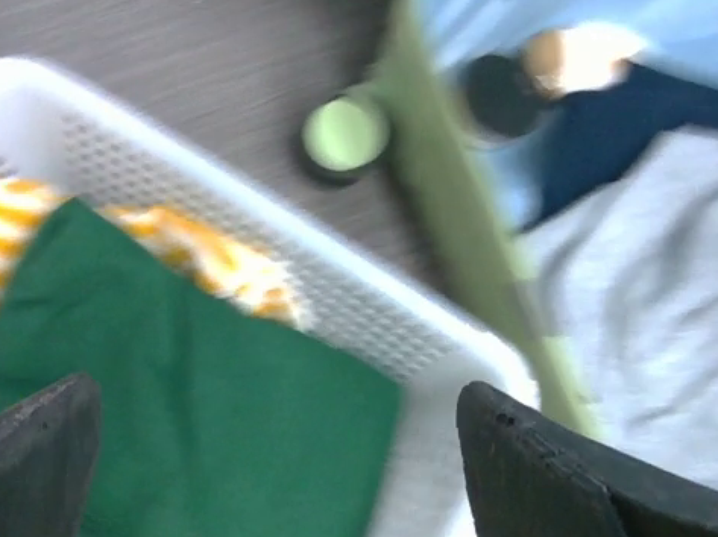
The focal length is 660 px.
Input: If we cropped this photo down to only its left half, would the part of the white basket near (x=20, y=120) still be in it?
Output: yes
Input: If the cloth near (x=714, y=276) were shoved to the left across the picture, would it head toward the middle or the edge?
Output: the middle
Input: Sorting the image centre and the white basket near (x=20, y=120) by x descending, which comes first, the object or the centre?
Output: the centre
